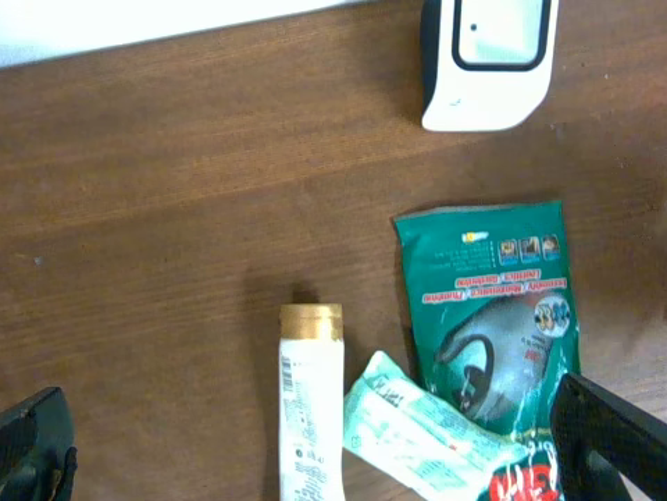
camera depth of the spot at (295,113) ... 39.5 centimeters
farther object (the spot at (153,451) | the spot at (43,443)) ... The spot at (153,451)
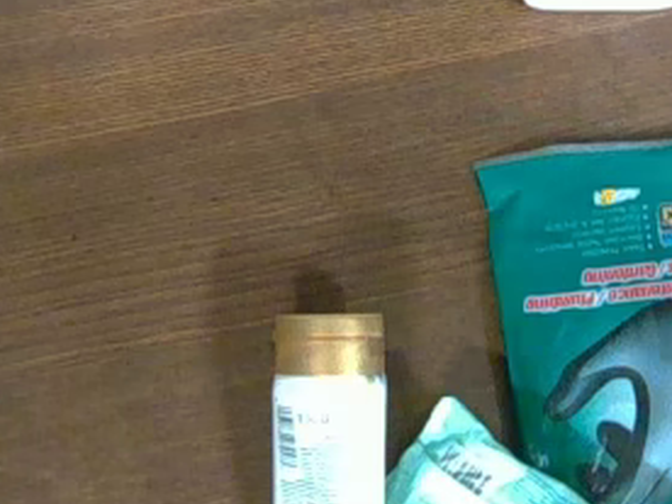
camera depth of the spot at (298,395) ... 33.3 centimeters
